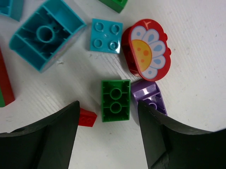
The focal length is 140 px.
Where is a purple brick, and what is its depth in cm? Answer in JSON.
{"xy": [148, 96], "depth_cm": 16.1}
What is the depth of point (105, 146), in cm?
18.8
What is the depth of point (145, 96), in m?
0.16
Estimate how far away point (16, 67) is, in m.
0.15
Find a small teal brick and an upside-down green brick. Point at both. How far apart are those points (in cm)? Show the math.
Small teal brick: pixel (106, 35), depth ≈ 13.9 cm
Upside-down green brick: pixel (115, 100), depth ≈ 15.6 cm
Offset across the image ≈ 6.8 cm
Depth offset = 15.6 - 13.9 = 1.7 cm
Distance = sqrt(offset across the image^2 + depth offset^2) = sqrt(6.8^2 + 1.7^2) = 7.0 cm
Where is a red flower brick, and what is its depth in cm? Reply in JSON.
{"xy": [148, 47], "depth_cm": 13.9}
